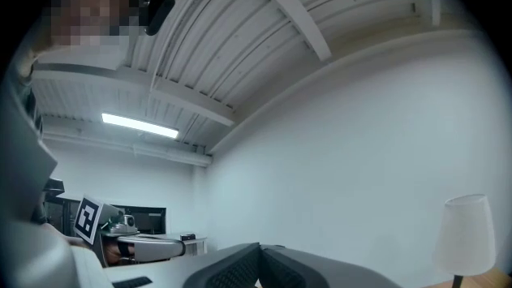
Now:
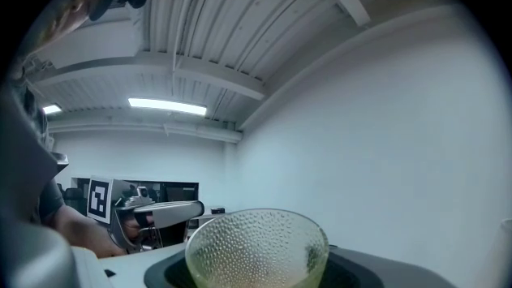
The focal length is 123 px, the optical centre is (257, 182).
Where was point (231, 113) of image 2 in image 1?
[201, 137]
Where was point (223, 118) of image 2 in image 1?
[193, 141]
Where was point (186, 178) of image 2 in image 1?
[153, 202]
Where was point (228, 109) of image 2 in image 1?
[198, 133]
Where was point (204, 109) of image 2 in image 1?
[176, 132]
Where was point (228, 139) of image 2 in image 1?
[197, 162]
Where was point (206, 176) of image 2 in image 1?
[174, 201]
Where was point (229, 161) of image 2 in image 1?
[197, 185]
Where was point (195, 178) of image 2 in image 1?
[163, 203]
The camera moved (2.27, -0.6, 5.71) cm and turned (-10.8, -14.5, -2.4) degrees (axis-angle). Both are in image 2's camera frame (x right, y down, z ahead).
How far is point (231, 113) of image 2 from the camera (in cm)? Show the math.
Match in image 1: (201, 137)
Lens distortion: too large to triangulate
Depth ≈ 242.9 cm
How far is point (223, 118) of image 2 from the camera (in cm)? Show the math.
Match in image 1: (193, 141)
Lens distortion: too large to triangulate
Depth ≈ 260.6 cm
